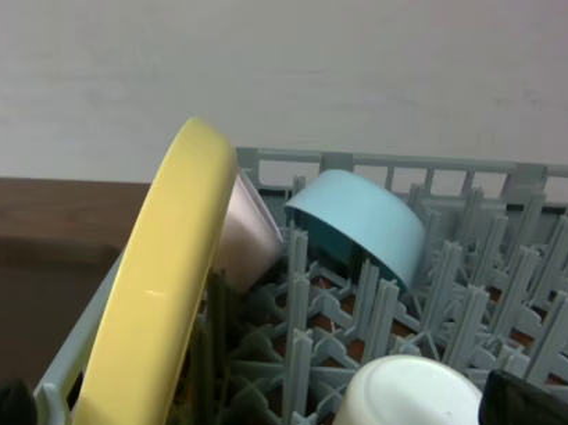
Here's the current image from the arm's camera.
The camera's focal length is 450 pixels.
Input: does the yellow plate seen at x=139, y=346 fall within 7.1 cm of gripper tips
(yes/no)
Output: yes
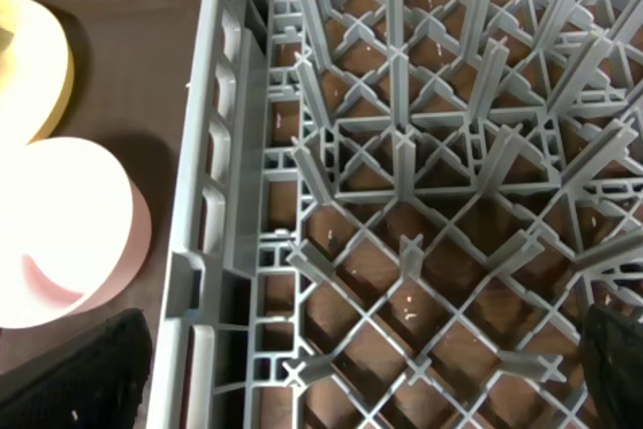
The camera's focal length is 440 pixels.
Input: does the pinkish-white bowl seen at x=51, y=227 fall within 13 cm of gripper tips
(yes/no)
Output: no
